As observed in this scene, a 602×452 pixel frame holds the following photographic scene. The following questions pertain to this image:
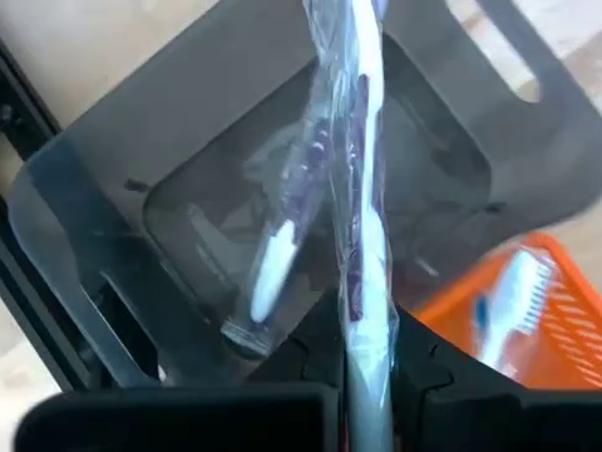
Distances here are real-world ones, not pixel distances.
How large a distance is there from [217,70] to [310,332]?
0.473 feet

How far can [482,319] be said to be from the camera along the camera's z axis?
16.5cm

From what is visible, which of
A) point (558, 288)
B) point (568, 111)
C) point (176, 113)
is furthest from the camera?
point (176, 113)

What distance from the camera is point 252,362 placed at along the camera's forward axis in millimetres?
222

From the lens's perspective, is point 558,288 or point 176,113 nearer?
point 558,288

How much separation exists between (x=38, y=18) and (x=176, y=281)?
0.580 ft

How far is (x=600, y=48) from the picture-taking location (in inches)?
8.17

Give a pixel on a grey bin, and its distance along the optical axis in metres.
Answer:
(95,215), 0.202 metres

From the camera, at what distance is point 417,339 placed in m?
0.073

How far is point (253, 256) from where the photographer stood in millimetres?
225

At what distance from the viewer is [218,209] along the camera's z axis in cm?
22.8

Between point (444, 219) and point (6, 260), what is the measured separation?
0.787ft

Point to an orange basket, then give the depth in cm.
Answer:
(586, 345), 16.9 cm

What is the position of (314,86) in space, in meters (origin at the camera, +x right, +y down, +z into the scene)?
(0.007, -0.075, 0.220)

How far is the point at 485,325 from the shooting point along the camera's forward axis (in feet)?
0.540

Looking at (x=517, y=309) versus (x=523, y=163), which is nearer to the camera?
(x=517, y=309)

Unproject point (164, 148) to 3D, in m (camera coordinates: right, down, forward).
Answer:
(-0.069, -0.039, 0.209)

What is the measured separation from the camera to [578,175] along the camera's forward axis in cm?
14.6

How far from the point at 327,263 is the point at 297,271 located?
0.017 meters
